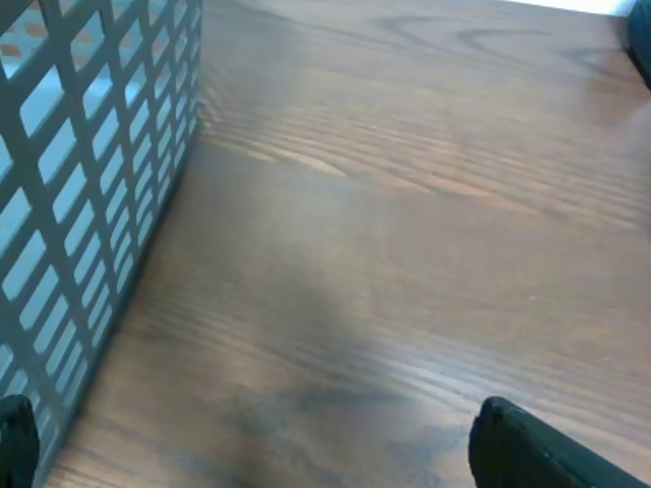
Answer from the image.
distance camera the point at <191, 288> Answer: 36.3 centimeters
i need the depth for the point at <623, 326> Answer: 39.5 centimeters
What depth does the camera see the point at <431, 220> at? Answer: 43.0 centimeters
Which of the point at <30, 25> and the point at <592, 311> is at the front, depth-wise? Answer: the point at <30, 25>
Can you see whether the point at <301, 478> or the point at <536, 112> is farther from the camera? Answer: the point at <536, 112>
